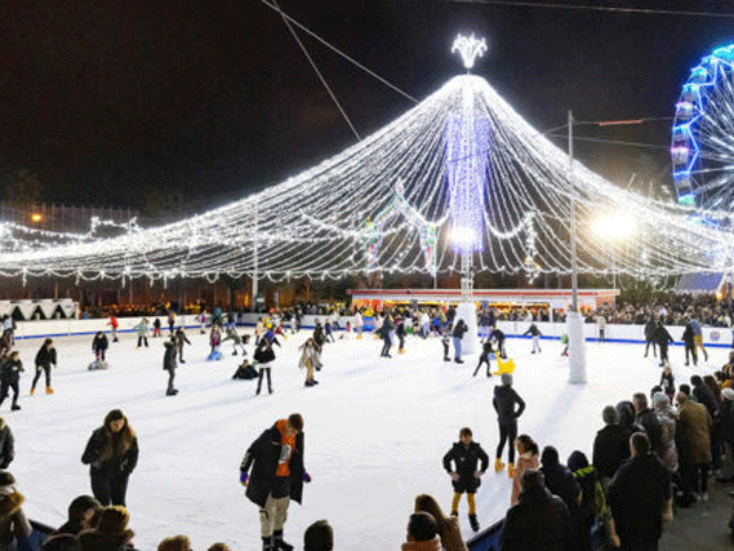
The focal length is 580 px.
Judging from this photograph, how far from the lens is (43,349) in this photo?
1139 cm

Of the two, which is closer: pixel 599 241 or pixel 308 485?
pixel 308 485

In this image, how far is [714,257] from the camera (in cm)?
2065

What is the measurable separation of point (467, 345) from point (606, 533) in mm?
14514

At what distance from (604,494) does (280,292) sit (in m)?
43.5

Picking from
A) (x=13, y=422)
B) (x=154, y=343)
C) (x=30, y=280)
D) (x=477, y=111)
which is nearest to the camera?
(x=13, y=422)

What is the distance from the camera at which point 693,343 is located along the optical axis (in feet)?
48.4

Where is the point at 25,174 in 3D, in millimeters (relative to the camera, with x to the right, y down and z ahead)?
(-23964, -7084, 42435)

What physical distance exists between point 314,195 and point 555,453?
15.4 meters

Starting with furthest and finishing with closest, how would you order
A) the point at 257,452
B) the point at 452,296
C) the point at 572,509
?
the point at 452,296
the point at 257,452
the point at 572,509

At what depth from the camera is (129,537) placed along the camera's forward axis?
2.96 m

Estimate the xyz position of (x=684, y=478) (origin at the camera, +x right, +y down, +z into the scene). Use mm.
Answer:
(3229, 2062, 5664)

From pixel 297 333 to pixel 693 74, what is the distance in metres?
20.7

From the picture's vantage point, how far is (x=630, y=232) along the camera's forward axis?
2715 cm

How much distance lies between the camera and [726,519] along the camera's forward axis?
521cm

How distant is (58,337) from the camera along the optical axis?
27.9 m

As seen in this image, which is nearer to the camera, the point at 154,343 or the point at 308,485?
the point at 308,485

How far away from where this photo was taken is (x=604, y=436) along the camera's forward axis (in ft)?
16.0

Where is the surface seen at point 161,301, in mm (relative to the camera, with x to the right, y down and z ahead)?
(-15469, 1953, 44963)

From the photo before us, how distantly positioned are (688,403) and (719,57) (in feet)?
70.3

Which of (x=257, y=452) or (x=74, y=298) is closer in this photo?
(x=257, y=452)

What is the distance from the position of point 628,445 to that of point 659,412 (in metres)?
1.17

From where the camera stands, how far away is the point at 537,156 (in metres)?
15.7
